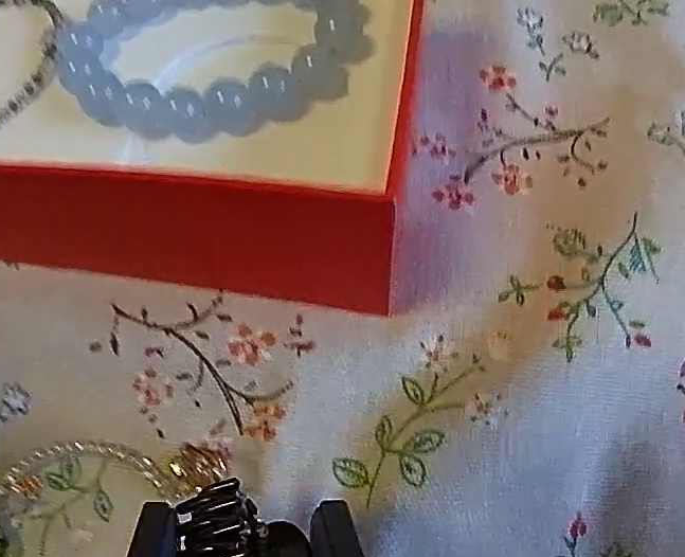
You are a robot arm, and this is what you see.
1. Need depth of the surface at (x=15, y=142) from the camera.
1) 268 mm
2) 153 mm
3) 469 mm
2) 153 mm
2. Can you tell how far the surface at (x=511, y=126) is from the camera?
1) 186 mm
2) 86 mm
1) 186 mm
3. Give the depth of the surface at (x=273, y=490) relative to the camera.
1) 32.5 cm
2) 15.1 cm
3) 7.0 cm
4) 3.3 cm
2) 15.1 cm
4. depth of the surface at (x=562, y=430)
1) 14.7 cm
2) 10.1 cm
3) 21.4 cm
1) 14.7 cm
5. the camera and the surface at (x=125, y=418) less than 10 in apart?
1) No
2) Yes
2) Yes
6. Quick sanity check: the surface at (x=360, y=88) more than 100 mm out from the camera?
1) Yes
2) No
1) Yes
